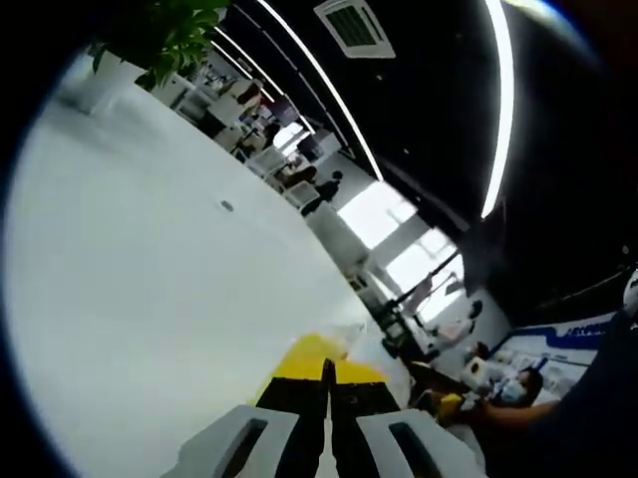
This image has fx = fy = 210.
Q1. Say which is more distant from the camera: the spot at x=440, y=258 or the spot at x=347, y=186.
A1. the spot at x=347, y=186

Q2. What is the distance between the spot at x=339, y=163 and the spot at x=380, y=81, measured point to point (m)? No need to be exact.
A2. about 3.5 meters

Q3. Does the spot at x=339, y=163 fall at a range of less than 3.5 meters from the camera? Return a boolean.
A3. false

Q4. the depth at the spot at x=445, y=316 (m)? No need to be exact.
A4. about 3.5 meters

